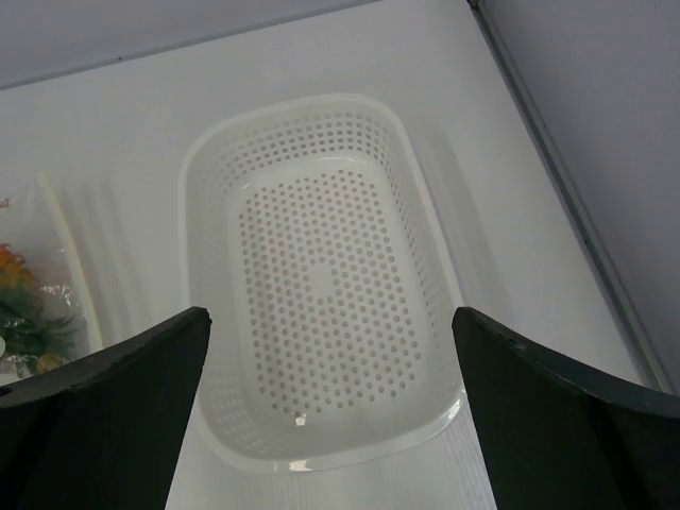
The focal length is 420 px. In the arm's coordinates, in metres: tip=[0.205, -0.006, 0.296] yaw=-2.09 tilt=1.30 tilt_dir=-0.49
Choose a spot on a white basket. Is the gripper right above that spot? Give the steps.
White basket: pixel (317, 265)
Where the gripper would land: (366, 397)
Error right in the image ≈ -0.051 m
Error up in the image ≈ 0.141 m
Image right, in the arm's axes = (cos(yaw), sin(yaw)) = (cos(-2.09), sin(-2.09)) = (-0.496, -0.868)
Image up, in the arm's axes = (-sin(yaw), cos(yaw)) = (0.868, -0.496)
Move = error right * image right + error up * image up = -0.051 * (-0.496, -0.868) + 0.141 * (0.868, -0.496) = (0.148, -0.026) m
Goal = tip + move = (0.205, -0.006) + (0.148, -0.026) = (0.353, -0.032) m
Length of the move = sqrt(0.148^2 + (-0.026)^2) = 0.150 m
Lined up (within 0.02 m)? 0.150 >= 0.02, so no
